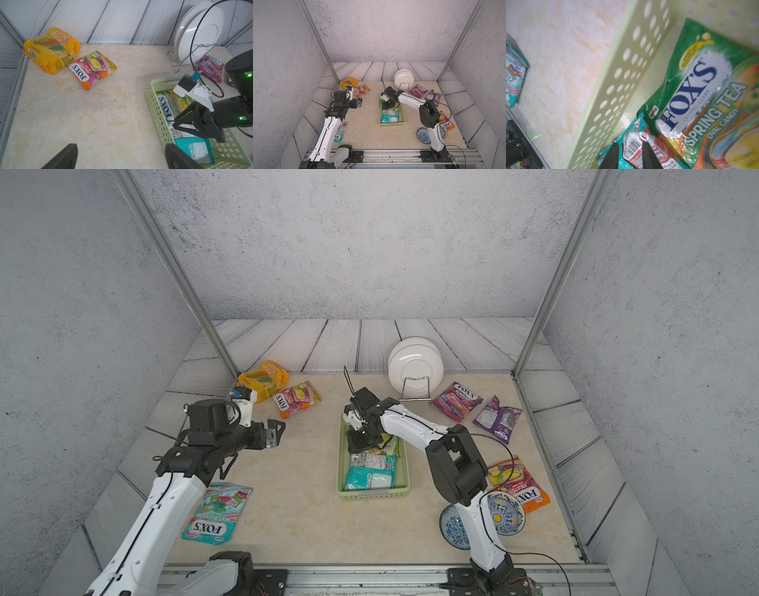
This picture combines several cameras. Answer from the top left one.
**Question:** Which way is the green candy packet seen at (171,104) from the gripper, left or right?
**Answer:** right

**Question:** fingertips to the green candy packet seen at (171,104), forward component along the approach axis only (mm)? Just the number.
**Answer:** 241

